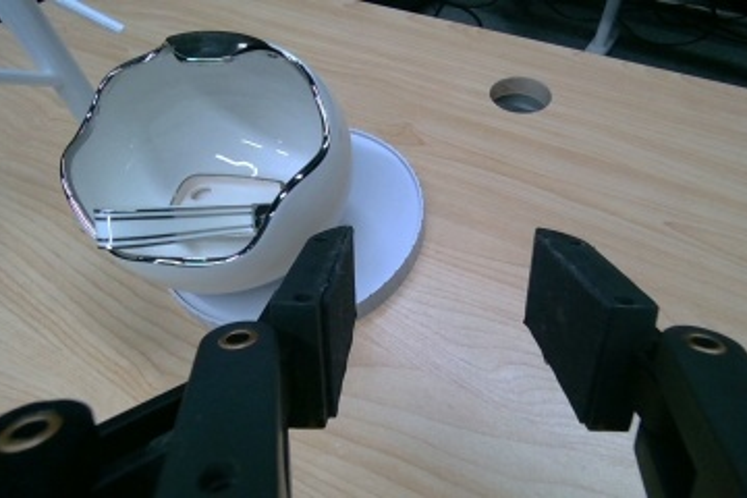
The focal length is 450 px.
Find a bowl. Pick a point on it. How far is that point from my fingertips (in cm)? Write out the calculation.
Where the fingertips would meet: at (441, 275), depth ≈ 11.2 cm
Bowl: at (212, 135), depth ≈ 27.1 cm
Forward = object depth - fingertip depth = 27.1 - 11.2 = 15.9 cm
Right of the fingertips ≈ -12.5 cm
Down from the fingertips ≈ -7.4 cm
Straight-line distance = √(forward² + right² + down²) = √(15.9² + (-12.5)² + (-7.4)²) = 21.5 cm
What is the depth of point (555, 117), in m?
0.35
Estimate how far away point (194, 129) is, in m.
0.27
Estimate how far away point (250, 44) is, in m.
0.21
